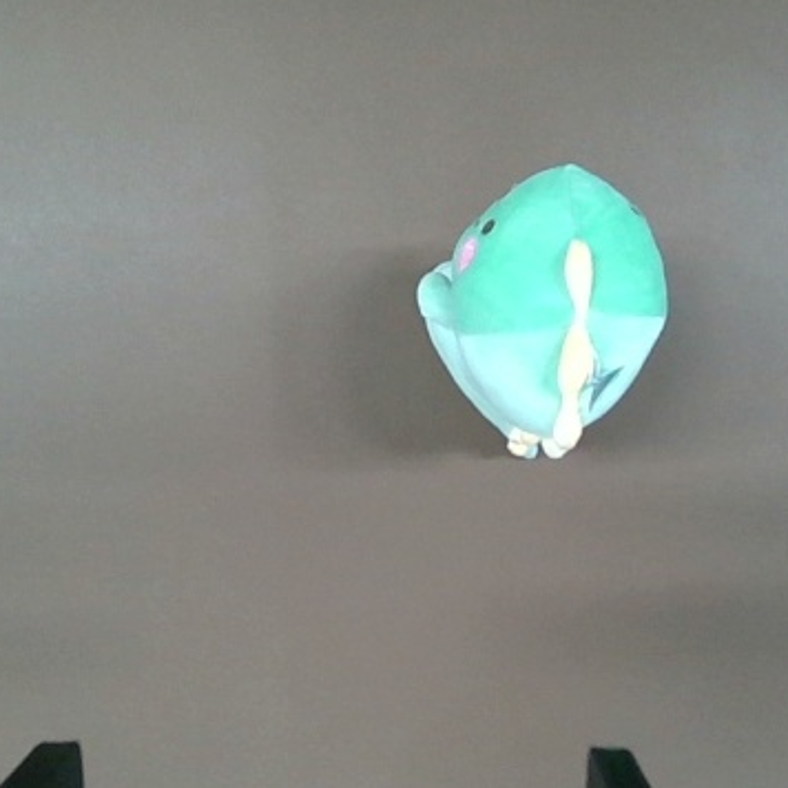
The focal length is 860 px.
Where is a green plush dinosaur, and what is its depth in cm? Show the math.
Pixel: (543, 310)
Endpoints: (470, 226), (630, 386)
Span in the image = √((630 − 470)² + (386 − 226)²) = 226 px
Actual span ≈ 10.8 cm
Depth = focal length × actual span ÷ span in the image = 860 × 10.8 ÷ 226 = 41.1 cm
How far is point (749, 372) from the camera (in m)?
0.562
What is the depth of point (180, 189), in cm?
54.9
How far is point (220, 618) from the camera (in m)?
0.595
